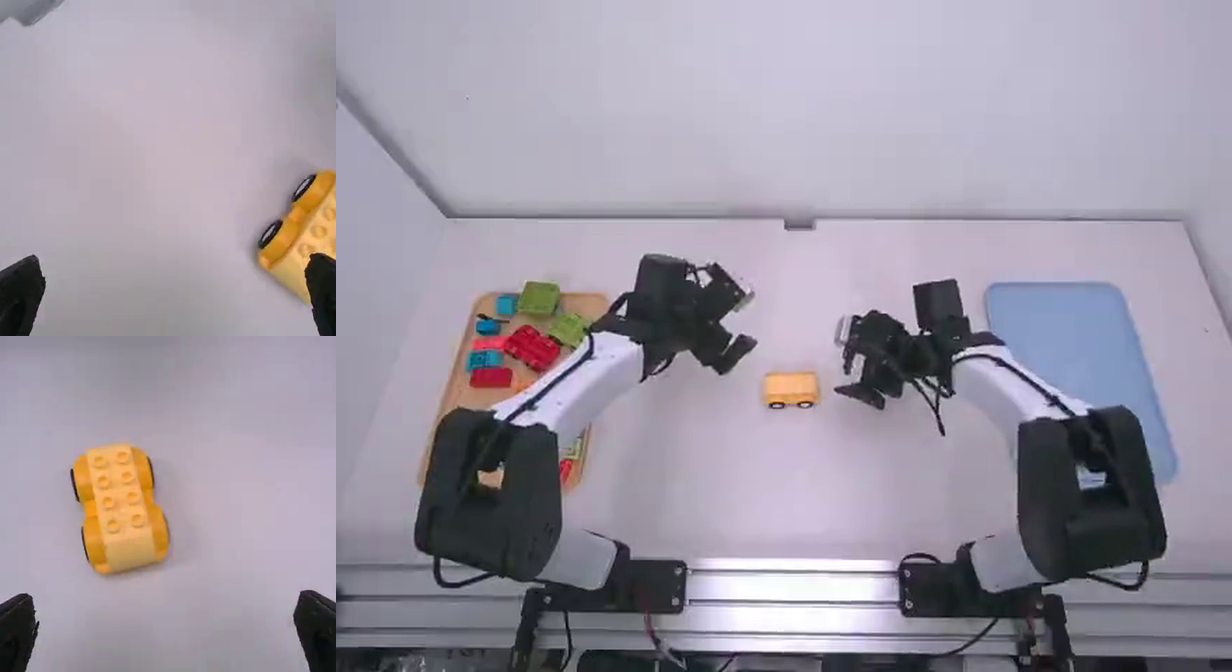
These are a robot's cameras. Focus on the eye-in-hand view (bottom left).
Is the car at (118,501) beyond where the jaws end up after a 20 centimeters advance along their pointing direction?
No
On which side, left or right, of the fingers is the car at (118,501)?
Left
